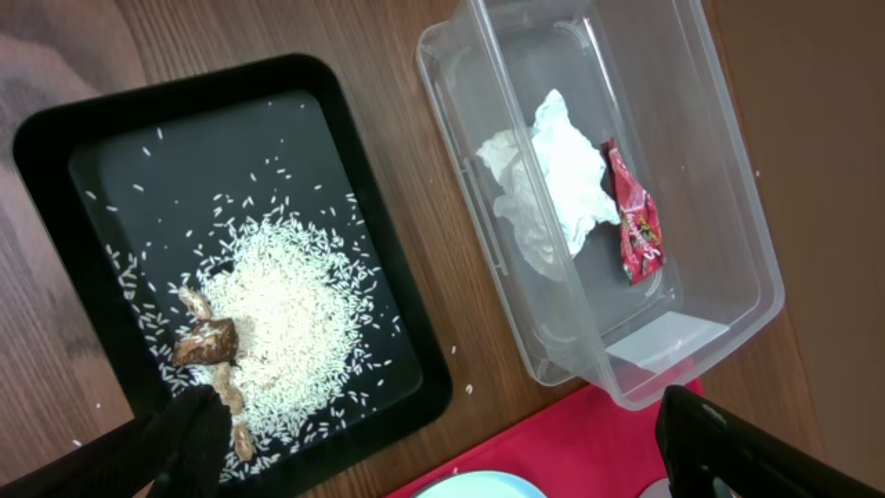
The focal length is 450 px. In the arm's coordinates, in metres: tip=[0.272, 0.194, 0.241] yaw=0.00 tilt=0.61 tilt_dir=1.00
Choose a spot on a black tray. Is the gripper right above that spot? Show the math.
Black tray: pixel (253, 112)
Going straight down, the gripper lands at: (321, 308)
Gap right in the image ≈ -0.051 m
Gap up in the image ≈ 0.140 m
Image right, in the arm's axes = (cos(yaw), sin(yaw)) = (cos(0.00), sin(0.00)) = (1.000, 0.000)
Image up, in the arm's axes = (-sin(yaw), cos(yaw)) = (0.000, 1.000)
Move = gap right * image right + gap up * image up = -0.051 * (1.000, 0.000) + 0.140 * (0.000, 1.000) = (-0.051, 0.140) m
New position = tip + move = (0.272, 0.194) + (-0.051, 0.140) = (0.221, 0.334) m
Length of the move = sqrt((-0.051)^2 + 0.140^2) = 0.149 m
Lined up (within 0.02 m)? 0.149 >= 0.02, so no
